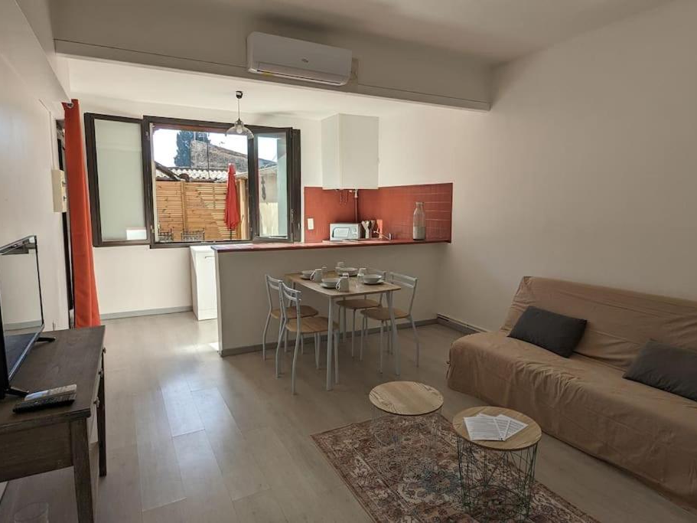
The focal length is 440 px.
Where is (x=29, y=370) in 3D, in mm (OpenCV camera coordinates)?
(-1233, 421, 1752)

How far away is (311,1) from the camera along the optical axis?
2770 millimetres

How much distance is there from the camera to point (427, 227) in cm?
508

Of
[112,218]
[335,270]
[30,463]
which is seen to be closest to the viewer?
[30,463]

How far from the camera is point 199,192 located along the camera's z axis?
21.1 ft

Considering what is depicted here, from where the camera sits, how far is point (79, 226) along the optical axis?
3979 millimetres

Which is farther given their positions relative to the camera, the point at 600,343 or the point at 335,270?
the point at 335,270

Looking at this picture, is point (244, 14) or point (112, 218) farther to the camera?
point (112, 218)

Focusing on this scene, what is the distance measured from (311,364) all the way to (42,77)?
2686 millimetres

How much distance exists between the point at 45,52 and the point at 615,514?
3373 mm

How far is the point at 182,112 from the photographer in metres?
5.42

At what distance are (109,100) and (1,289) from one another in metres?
4.23

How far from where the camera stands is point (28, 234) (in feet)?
8.63

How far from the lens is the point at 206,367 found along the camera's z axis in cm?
376

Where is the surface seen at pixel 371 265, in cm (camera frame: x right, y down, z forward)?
(24, 4, 455)

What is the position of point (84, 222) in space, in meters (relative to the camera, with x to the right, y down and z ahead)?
(-2.33, -0.35, 3.99)

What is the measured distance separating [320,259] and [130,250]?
2.54 meters

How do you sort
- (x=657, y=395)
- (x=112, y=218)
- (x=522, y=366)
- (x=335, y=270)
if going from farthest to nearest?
1. (x=112, y=218)
2. (x=335, y=270)
3. (x=522, y=366)
4. (x=657, y=395)

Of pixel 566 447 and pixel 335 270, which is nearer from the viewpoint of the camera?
pixel 566 447

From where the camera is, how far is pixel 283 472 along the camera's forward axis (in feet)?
7.55

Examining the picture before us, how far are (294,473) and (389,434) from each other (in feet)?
2.04

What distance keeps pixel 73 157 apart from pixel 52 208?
0.56 metres

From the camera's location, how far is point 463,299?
460 centimetres
